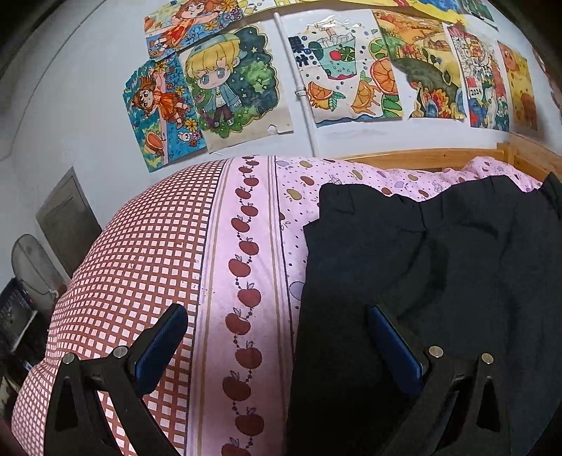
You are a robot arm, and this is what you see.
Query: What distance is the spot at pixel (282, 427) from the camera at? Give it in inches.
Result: about 4 in
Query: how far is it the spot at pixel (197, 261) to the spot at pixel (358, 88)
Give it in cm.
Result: about 57 cm
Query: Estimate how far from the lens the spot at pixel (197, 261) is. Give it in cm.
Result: about 18 cm
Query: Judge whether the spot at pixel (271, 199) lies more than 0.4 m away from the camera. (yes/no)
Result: no
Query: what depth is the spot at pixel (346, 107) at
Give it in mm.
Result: about 466 mm
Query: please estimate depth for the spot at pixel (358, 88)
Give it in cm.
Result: about 43 cm
